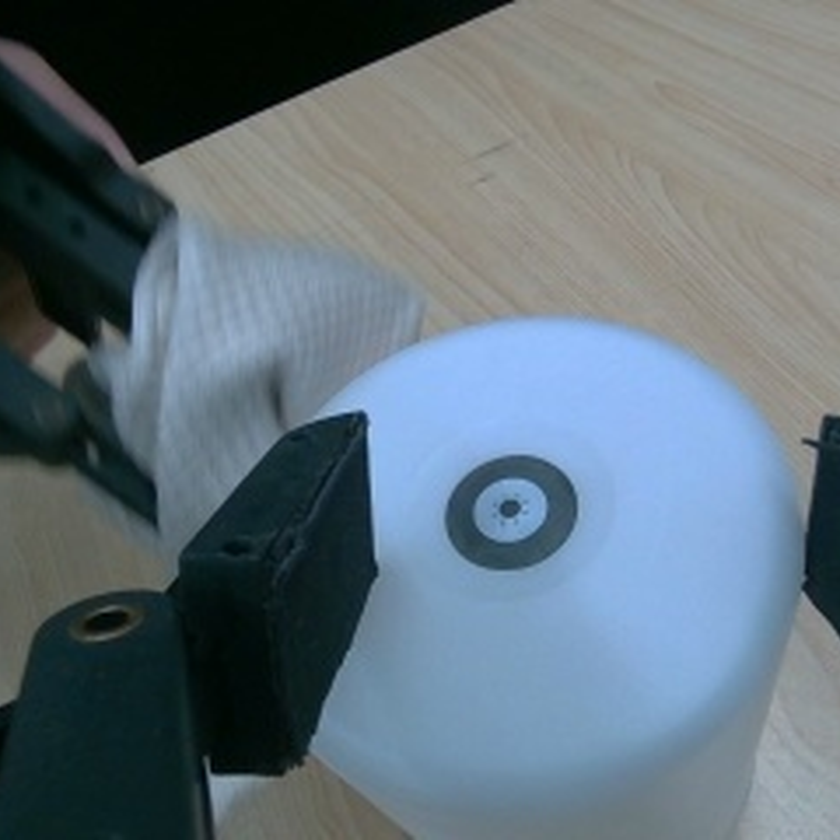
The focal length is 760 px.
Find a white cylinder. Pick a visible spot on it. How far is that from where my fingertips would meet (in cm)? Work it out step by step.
Where the fingertips would meet: at (586, 477), depth ~ 11.2 cm
White cylinder: at (558, 684), depth ~ 9.5 cm
Forward = object depth - fingertip depth = 9.5 - 11.2 = -1.7 cm
Right of the fingertips ~ -0.5 cm
Down from the fingertips ~ 2.5 cm
Distance = sqrt(forward**2 + right**2 + down**2) = sqrt((-1.7)**2 + (-0.5)**2 + 2.5**2) = 3.1 cm
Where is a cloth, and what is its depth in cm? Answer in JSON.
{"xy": [267, 320], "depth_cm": 15.0}
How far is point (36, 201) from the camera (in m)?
0.151
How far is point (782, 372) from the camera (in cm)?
27.2
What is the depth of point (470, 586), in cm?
10.5
